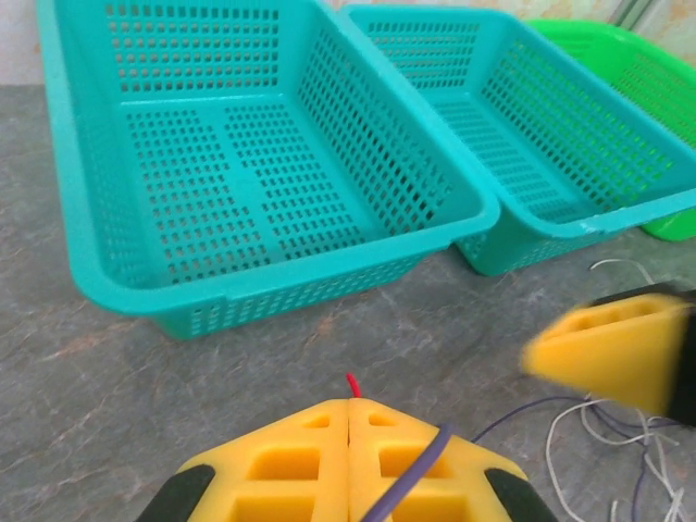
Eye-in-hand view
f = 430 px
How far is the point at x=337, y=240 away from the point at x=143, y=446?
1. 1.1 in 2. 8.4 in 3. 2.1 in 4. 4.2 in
2
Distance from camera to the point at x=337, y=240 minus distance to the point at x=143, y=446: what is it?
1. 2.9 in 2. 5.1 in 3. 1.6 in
2
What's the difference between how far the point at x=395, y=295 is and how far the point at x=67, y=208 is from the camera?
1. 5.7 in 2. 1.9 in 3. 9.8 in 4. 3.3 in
1
